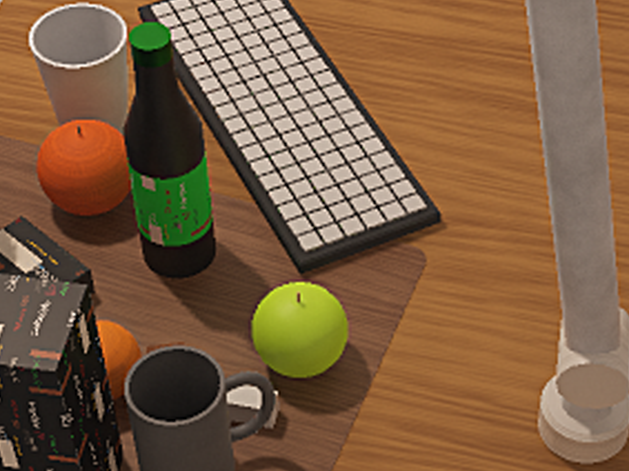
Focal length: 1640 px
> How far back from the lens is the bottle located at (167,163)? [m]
1.24 m.
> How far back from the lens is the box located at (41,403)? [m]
1.06 m.
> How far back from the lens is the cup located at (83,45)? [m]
1.43 m.
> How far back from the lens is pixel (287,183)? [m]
1.39 m.
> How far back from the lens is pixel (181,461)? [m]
1.14 m.
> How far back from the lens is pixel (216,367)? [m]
1.14 m.
